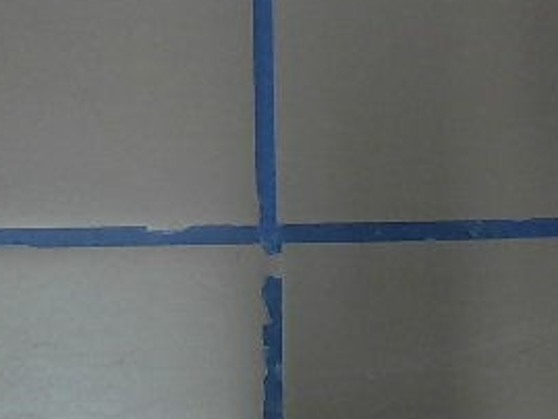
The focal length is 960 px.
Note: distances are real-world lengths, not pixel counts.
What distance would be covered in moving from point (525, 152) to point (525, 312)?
81mm

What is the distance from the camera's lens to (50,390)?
1.592ft

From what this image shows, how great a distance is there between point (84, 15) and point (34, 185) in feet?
0.297

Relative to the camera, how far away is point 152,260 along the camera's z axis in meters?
0.490

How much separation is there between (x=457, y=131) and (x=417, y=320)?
9.8cm

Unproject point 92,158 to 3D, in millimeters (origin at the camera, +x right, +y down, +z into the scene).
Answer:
(-96, -26, 489)

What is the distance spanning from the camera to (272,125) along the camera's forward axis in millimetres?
494

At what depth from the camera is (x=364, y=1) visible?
498mm

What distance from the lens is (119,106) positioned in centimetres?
49.0

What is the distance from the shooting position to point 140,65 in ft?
1.612

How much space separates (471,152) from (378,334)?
0.104 meters

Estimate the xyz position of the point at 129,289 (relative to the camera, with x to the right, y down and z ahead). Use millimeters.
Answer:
(-77, 41, 489)

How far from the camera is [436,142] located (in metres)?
0.499

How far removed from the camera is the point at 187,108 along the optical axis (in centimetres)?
49.2

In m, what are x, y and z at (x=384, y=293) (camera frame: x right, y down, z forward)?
(0.054, 0.043, 0.496)

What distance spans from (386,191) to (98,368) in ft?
0.568

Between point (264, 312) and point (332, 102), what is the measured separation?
11.2cm

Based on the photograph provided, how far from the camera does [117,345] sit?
0.487 meters
